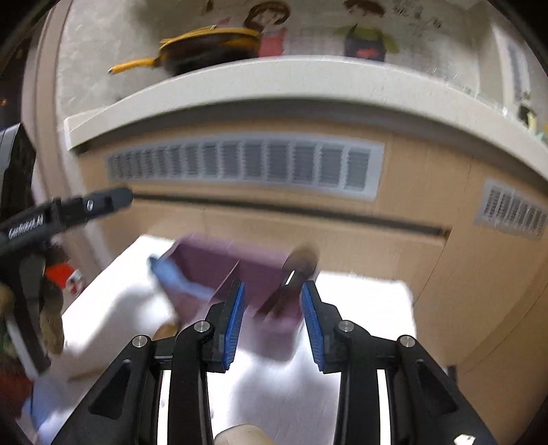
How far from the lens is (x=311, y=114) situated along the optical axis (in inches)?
9.76

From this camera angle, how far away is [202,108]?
0.279m

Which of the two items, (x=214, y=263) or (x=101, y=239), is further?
(x=101, y=239)

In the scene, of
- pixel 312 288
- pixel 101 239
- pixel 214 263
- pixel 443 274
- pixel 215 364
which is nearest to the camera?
pixel 215 364

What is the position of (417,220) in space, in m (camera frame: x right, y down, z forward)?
(0.225, -0.019, 0.273)

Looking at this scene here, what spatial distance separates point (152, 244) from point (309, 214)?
36.4cm

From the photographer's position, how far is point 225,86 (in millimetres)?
230

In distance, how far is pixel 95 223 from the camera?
21.48 inches

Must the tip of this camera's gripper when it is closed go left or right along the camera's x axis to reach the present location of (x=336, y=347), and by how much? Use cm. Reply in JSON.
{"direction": "right", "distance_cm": 2.3}

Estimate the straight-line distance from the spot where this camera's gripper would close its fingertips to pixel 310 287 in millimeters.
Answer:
28

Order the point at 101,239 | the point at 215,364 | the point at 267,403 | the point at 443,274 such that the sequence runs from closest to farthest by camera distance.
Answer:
the point at 215,364 → the point at 267,403 → the point at 443,274 → the point at 101,239

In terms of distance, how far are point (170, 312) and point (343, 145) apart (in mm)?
354

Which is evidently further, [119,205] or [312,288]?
[119,205]

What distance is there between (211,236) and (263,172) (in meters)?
0.178

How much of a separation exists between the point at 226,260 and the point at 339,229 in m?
0.180

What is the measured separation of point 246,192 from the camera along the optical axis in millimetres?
337

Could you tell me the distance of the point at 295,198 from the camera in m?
0.318

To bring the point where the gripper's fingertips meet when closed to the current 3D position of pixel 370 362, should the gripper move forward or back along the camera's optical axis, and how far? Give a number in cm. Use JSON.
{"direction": "back", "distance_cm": 7.4}

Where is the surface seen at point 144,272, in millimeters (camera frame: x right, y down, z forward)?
(-255, 81, 359)

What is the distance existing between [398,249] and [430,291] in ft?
0.458

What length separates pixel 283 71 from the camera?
0.668 feet

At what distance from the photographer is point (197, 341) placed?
0.067 m

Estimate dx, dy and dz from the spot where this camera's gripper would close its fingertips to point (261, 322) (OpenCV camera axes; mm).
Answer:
(-11, 44, 47)

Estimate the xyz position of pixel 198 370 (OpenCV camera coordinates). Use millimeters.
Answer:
(-24, 44, 54)

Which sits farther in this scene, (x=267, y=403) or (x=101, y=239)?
(x=101, y=239)

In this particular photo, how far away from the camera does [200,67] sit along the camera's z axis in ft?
1.363

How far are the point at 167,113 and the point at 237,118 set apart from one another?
5.59 inches
